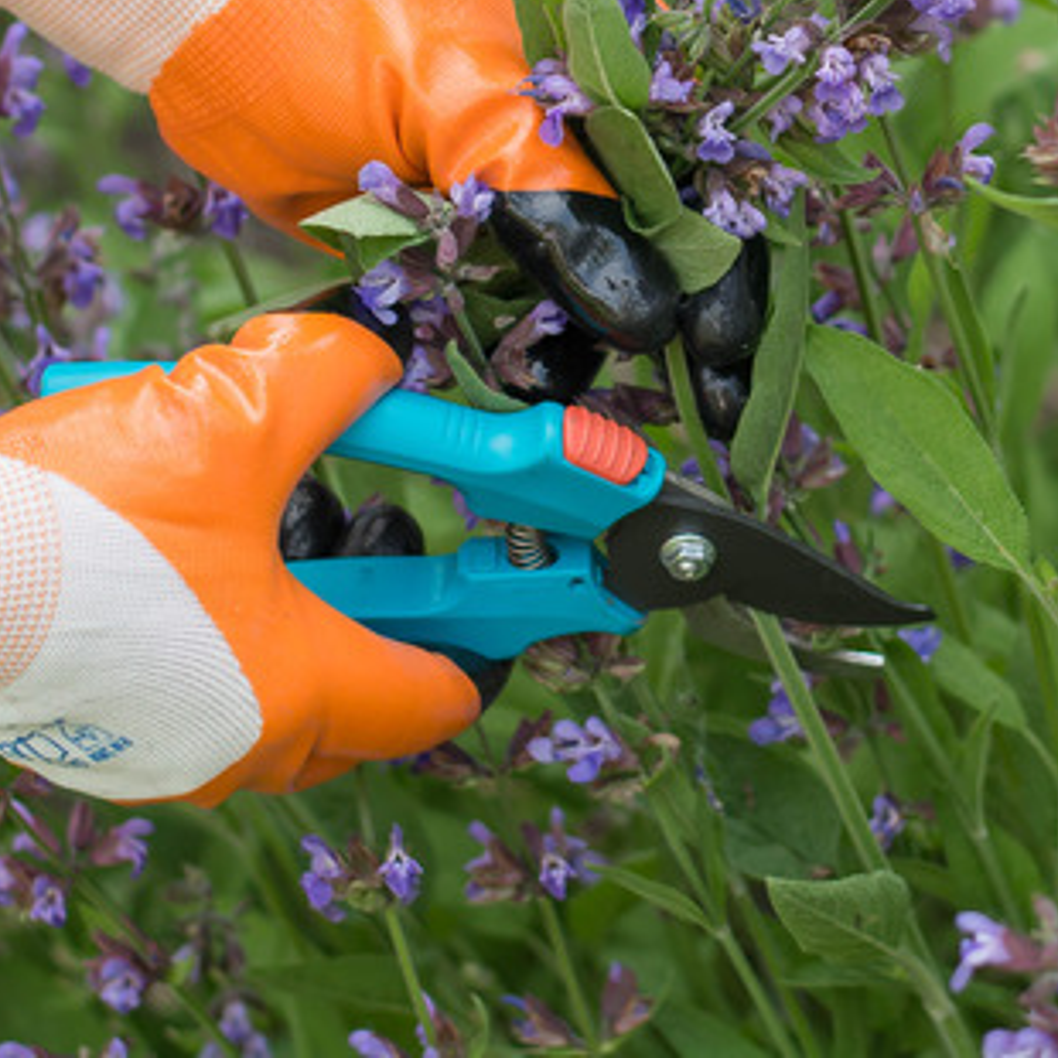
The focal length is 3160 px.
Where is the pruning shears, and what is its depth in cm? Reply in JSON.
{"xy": [561, 534], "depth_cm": 68.7}
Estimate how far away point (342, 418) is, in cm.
68.3
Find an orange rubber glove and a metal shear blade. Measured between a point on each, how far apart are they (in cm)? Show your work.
Orange rubber glove: pixel (104, 581), depth ≈ 66.7 cm
Metal shear blade: pixel (735, 564), depth ≈ 67.4 cm
Difference across the image ≈ 13.3 cm
Depth difference = 67.4 - 66.7 = 0.7 cm
Distance = √(difference across the image² + depth difference²) = √(13.3² + 0.7²) = 13.3 cm
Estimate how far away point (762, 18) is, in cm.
64.6
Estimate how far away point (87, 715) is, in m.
0.68
